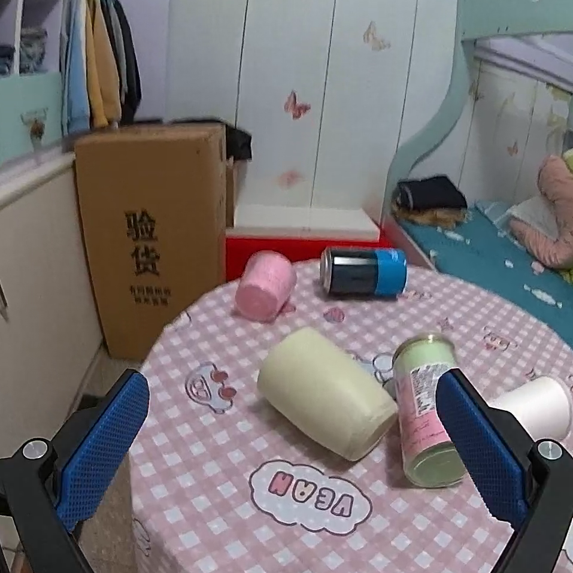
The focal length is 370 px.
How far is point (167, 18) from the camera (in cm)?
129.2
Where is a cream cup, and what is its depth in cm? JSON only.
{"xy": [327, 403], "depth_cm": 27.1}
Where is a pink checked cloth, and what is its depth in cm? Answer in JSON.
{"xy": [292, 560], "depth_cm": 20.0}
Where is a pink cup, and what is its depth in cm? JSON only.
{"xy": [264, 287], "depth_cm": 43.3}
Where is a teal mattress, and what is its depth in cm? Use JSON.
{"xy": [560, 296], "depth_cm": 113.0}
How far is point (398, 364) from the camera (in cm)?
33.8
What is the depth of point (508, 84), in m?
1.57
